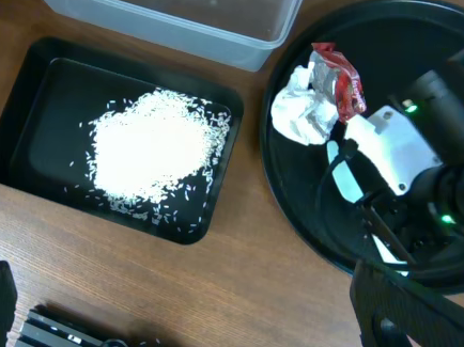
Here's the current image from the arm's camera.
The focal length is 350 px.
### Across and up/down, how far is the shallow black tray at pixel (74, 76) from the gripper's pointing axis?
The in-plane displacement from the gripper axis to the shallow black tray at pixel (74, 76) amounts to 14.5 centimetres to the left and 3.4 centimetres down.

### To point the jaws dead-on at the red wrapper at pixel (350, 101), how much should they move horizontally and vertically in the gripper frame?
To line the gripper up with the red wrapper at pixel (350, 101) in its own frame, it should move 18.8 centimetres to the right and 4.7 centimetres down.

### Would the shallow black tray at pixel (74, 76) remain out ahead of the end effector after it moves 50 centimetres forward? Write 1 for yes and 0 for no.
0

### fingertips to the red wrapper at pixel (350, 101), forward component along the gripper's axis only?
31.2 centimetres in the pointing direction.

